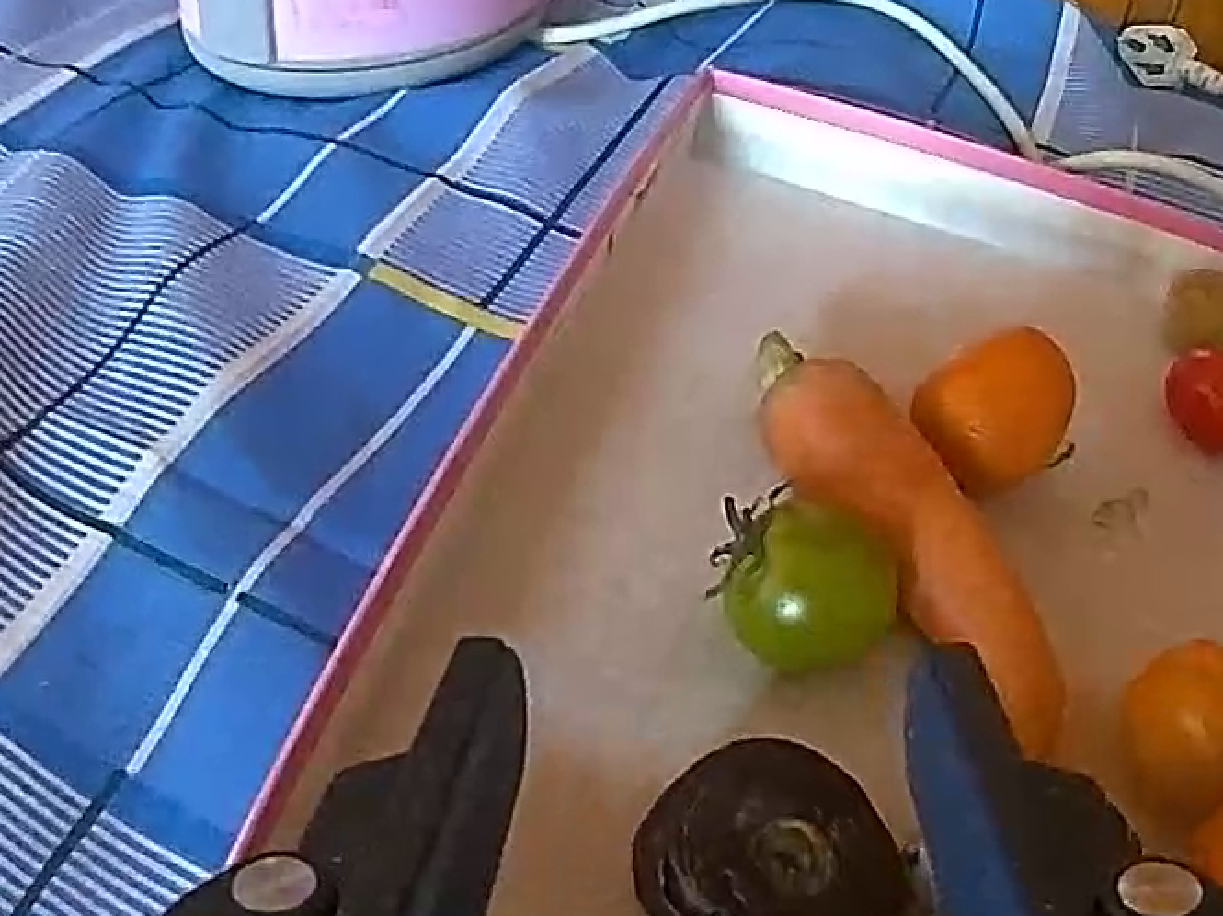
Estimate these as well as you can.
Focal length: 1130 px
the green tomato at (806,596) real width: 3 cm
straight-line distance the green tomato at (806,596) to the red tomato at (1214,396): 15 cm
